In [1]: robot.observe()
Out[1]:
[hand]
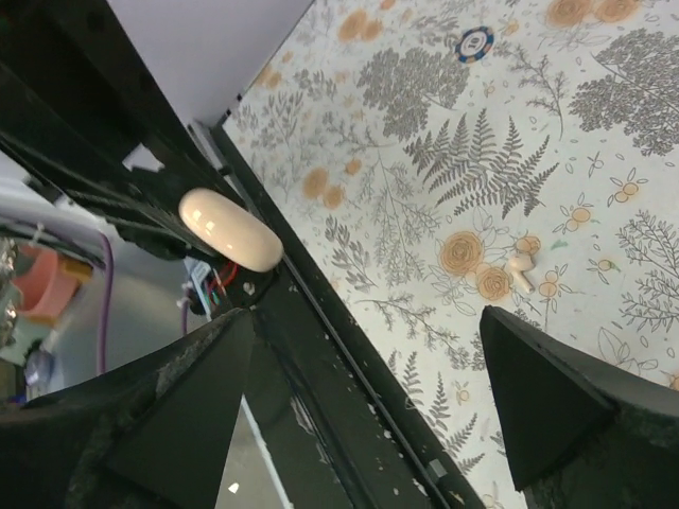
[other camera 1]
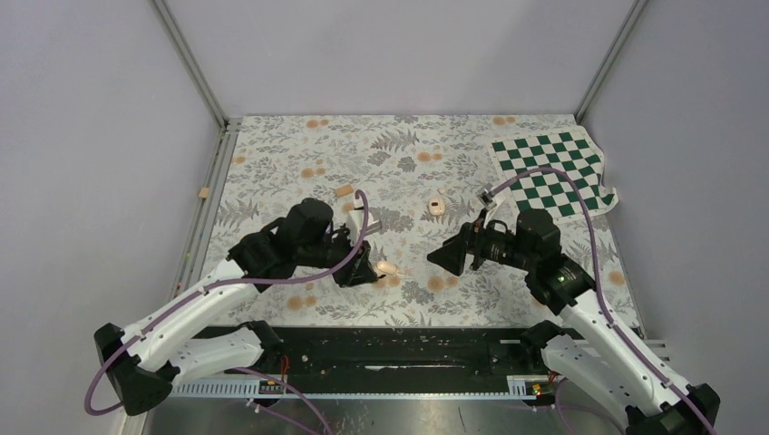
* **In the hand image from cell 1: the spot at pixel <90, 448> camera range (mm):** 66
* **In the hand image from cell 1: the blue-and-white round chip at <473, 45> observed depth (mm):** 444
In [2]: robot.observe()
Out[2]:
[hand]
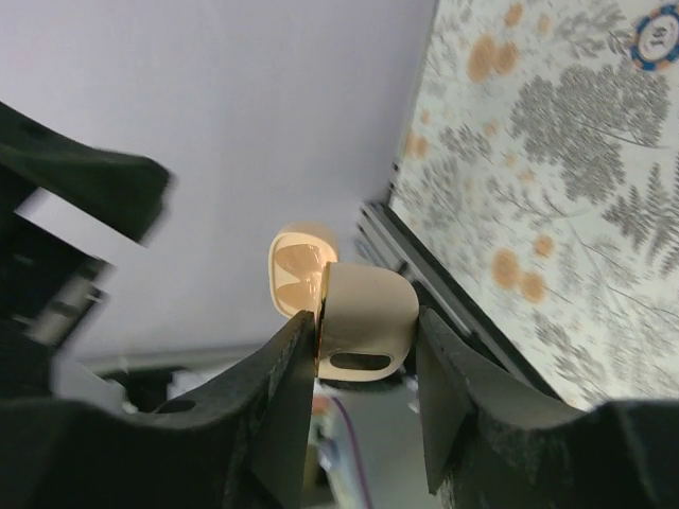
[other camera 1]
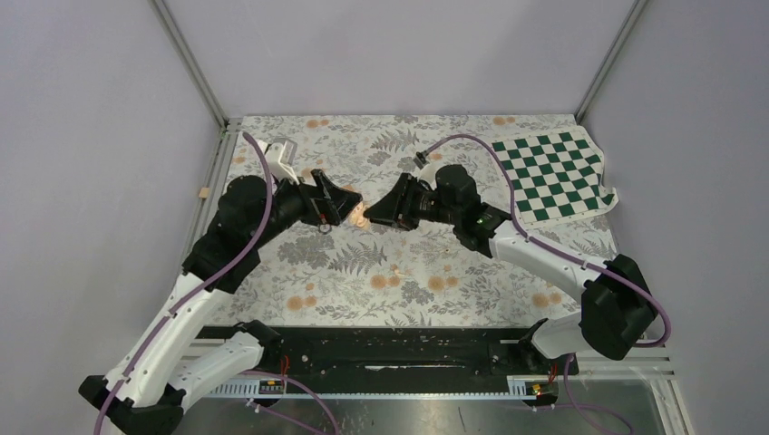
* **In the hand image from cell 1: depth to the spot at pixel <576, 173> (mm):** 342
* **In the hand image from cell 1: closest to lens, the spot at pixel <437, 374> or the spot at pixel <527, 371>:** spot at pixel <527, 371>
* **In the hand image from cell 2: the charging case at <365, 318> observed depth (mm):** 127
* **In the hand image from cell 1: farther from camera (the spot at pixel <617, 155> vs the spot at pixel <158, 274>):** spot at pixel <158, 274>
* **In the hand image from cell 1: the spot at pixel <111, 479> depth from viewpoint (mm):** 71
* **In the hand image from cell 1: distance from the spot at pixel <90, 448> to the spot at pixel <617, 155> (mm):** 368
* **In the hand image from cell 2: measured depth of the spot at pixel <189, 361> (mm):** 817
